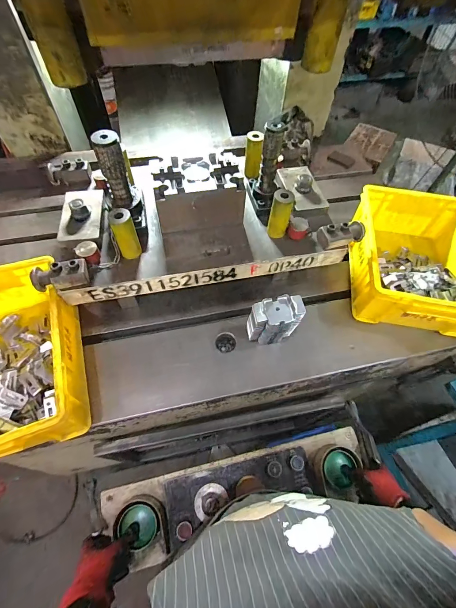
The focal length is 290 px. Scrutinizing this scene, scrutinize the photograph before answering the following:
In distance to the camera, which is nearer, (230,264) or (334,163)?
(230,264)

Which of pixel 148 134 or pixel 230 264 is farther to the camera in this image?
pixel 148 134

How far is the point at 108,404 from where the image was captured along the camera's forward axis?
568 millimetres

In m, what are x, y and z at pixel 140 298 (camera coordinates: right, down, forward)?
(-0.203, -0.012, 0.677)

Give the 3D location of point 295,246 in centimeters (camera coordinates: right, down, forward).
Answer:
(15.1, -12.8, 65.1)

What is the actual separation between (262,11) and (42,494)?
1755 mm

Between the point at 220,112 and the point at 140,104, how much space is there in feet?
1.08

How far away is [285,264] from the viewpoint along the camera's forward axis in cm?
62.5

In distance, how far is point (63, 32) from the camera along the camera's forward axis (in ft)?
1.00

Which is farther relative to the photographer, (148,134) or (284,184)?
(148,134)

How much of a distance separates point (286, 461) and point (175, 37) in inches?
28.59

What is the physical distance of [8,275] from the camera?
0.58m

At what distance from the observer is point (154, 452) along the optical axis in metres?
1.24

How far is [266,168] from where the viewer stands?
61.4 centimetres

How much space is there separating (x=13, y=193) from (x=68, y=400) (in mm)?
761

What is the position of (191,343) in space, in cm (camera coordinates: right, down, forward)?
(-8.3, 9.0, 66.4)

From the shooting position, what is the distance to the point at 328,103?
3.086ft

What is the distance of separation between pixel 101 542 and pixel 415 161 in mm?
2395

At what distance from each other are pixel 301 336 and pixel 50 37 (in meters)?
0.61

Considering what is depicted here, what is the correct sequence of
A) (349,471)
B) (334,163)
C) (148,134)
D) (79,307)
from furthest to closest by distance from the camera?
(148,134)
(334,163)
(79,307)
(349,471)

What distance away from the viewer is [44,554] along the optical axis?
119.3 centimetres

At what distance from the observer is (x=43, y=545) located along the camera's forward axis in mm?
1209

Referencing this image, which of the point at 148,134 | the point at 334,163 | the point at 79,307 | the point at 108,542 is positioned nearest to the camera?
the point at 108,542
